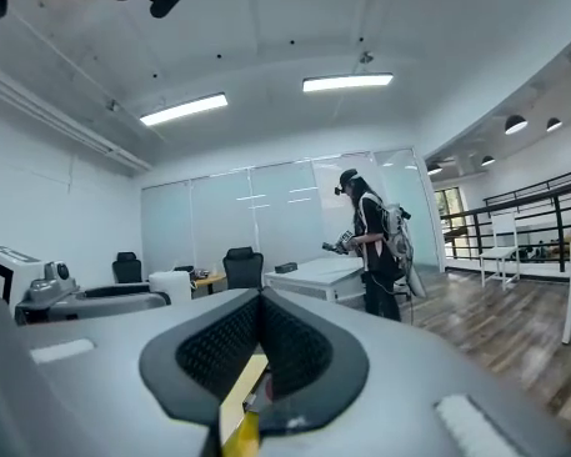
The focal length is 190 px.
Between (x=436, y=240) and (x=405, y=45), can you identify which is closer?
(x=405, y=45)

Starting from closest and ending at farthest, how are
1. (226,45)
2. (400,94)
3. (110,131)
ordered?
(226,45) → (110,131) → (400,94)

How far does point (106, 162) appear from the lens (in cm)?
223.5

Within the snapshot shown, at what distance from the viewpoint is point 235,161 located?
294.5 cm

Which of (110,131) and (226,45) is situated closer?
(226,45)

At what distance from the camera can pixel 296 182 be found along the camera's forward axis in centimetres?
291.5

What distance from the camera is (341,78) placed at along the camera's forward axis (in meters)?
1.71

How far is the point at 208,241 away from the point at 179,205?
0.83m

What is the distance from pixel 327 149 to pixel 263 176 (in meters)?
1.18

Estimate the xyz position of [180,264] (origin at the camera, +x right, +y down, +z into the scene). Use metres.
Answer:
(-1.725, 0.641, 2.886)

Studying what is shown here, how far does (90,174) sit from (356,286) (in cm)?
440.1

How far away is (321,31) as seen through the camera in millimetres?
1708

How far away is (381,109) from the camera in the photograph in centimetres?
295.0

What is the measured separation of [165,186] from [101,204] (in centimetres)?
113.8

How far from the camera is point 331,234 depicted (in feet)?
9.38

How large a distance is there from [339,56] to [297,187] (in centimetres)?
204.8

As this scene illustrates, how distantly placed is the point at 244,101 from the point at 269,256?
8.657ft

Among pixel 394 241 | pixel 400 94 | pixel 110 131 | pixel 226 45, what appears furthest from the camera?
pixel 400 94

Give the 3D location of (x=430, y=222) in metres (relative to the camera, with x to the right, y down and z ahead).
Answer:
(2.503, -0.021, 2.924)

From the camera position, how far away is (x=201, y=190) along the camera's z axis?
2.93 m

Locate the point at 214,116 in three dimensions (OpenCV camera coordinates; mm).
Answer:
(-1292, -2045, 2935)

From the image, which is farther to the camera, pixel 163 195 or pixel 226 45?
pixel 163 195

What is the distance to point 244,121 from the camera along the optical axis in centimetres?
295.7
